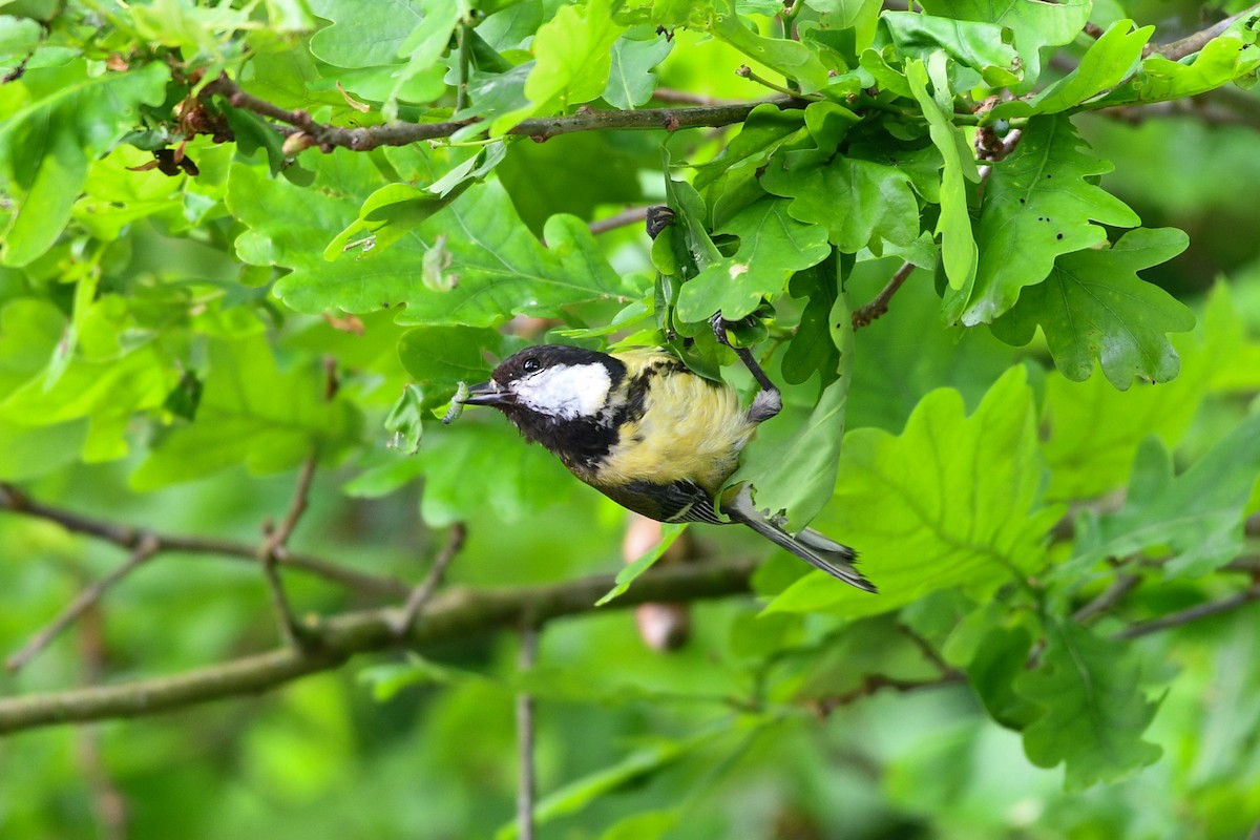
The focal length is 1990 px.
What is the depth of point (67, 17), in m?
0.487
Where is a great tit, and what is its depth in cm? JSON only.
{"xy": [649, 435], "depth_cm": 64.0}
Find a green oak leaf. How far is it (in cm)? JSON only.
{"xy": [397, 270], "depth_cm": 60.5}
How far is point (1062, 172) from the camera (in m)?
0.524
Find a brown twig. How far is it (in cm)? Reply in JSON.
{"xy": [454, 125], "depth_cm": 50.2}
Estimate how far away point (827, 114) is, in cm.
51.6
